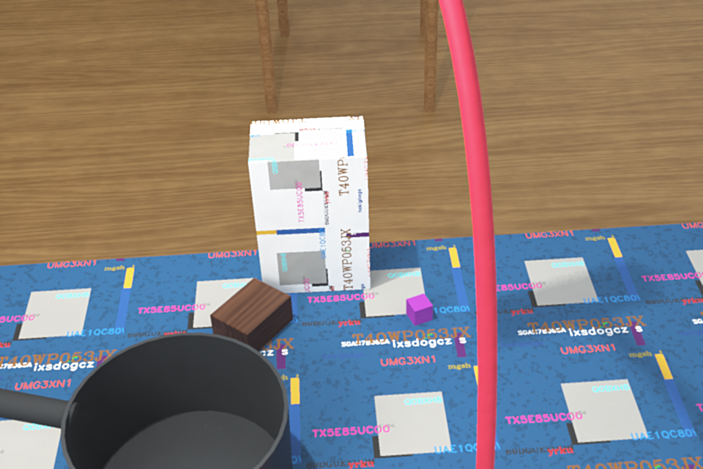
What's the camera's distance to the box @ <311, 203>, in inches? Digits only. 35.9
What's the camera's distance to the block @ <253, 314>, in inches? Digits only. 36.0
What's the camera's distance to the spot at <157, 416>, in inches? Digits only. 33.6
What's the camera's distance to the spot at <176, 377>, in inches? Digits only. 32.9
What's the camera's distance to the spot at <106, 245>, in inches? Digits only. 79.6
